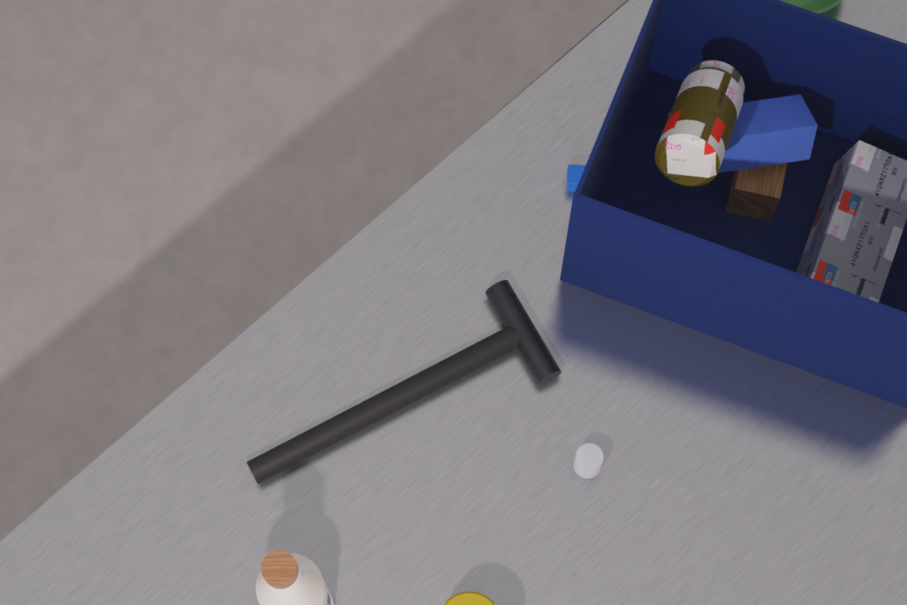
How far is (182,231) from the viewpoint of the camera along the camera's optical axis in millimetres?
2483

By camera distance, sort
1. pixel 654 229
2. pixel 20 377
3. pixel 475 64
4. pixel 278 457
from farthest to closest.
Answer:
pixel 475 64, pixel 20 377, pixel 278 457, pixel 654 229

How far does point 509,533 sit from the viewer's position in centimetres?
165.0

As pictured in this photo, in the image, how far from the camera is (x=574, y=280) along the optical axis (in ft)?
5.646

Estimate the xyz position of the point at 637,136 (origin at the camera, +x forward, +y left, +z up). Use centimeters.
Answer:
(178.6, -19.4, 17.6)

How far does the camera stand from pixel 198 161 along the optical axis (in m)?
2.520

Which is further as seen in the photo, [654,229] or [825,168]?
[825,168]

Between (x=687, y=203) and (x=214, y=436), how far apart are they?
543 mm

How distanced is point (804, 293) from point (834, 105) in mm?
284

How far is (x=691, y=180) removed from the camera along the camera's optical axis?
1578 millimetres

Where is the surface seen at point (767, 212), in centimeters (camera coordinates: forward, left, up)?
(173.3, -32.2, 9.3)

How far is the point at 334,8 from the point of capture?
2.604 metres

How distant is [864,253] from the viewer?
1.663 m

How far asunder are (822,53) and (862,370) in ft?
1.018

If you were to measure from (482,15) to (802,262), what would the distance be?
1020 millimetres

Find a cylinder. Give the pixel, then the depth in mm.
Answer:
(588, 460), 1639 mm

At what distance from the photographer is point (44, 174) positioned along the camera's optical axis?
8.250 ft

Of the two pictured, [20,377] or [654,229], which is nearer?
[654,229]

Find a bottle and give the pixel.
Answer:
(290,581)
